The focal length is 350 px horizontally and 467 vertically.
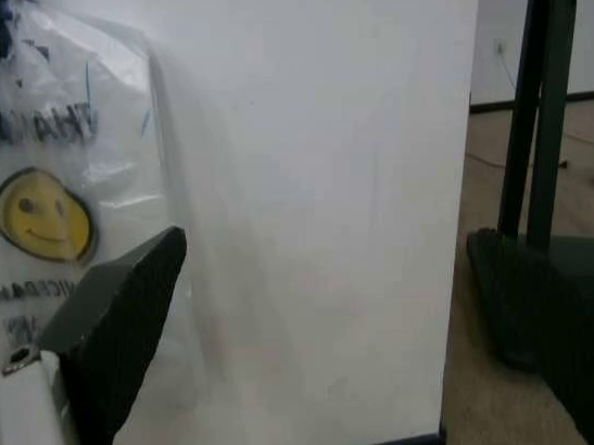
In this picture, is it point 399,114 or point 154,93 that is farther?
point 399,114

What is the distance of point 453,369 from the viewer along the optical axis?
2.484 ft

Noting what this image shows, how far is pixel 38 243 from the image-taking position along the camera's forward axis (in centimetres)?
41.0

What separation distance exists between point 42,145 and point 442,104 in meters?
0.452

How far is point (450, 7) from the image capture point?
405 mm

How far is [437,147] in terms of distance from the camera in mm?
450

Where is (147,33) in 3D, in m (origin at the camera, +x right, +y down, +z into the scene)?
(-0.160, -0.151, 0.377)

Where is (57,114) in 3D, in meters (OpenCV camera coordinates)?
(-0.244, -0.082, 0.356)

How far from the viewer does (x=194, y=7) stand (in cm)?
37.5

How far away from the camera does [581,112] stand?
2409 millimetres

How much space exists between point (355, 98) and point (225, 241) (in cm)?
20.8

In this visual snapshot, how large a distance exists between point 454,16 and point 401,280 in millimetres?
257

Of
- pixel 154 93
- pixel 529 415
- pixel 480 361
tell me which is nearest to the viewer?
pixel 154 93

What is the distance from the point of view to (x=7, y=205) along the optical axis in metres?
0.398

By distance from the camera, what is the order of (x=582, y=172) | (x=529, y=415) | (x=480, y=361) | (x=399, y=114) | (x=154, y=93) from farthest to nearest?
(x=582, y=172) → (x=480, y=361) → (x=529, y=415) → (x=399, y=114) → (x=154, y=93)

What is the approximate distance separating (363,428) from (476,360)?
35.1 cm

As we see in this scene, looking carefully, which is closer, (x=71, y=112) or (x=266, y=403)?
(x=71, y=112)

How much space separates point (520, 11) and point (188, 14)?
270.6 centimetres

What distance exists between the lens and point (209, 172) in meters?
0.424

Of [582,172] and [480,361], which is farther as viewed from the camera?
[582,172]

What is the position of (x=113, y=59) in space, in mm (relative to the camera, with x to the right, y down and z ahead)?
(-181, -121, 347)

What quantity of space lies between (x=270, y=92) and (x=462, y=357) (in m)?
0.641

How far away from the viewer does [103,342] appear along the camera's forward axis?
0.075m
